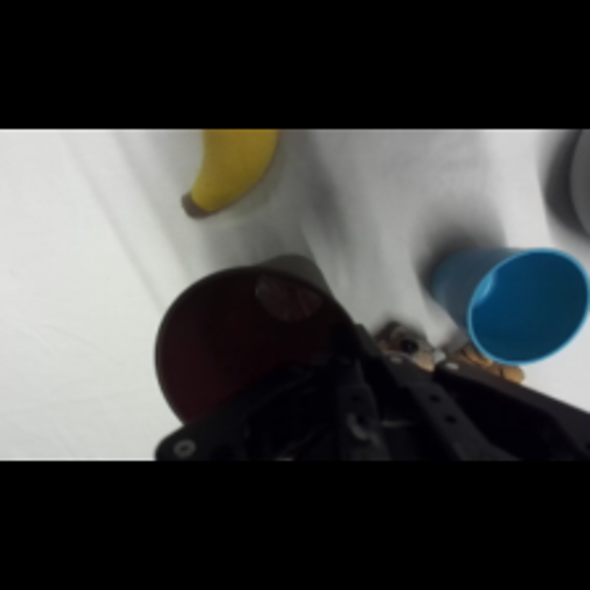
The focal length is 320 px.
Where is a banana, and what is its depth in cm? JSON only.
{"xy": [230, 167], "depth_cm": 22.4}
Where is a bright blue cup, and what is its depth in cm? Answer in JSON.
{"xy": [528, 306], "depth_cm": 25.1}
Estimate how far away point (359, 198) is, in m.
0.264
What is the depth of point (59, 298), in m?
0.284
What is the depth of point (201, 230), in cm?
26.9
